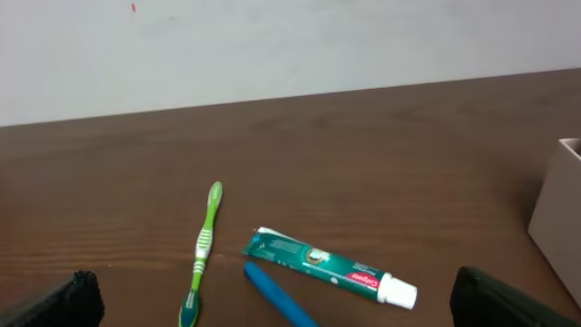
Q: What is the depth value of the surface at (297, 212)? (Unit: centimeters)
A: About 36.9 cm
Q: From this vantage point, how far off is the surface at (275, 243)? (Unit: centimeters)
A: About 31.8 cm
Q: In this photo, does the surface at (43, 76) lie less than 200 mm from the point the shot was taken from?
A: No
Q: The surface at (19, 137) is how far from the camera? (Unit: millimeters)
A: About 568 mm
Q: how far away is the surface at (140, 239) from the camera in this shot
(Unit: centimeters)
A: About 35.1 cm
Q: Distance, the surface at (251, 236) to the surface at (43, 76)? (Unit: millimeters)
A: About 466 mm
